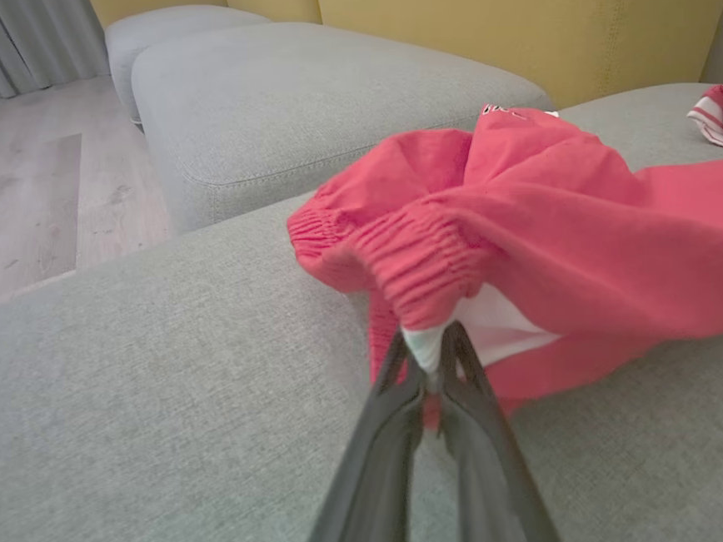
The photo places the surface at x=279, y=260 at a depth of 24.1 centimeters.
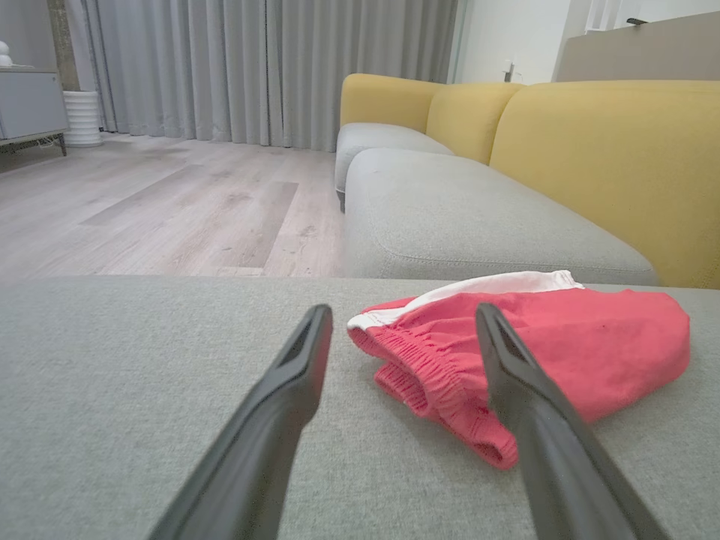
The photo places the surface at x=440, y=185 at a depth of 87.1 centimeters.
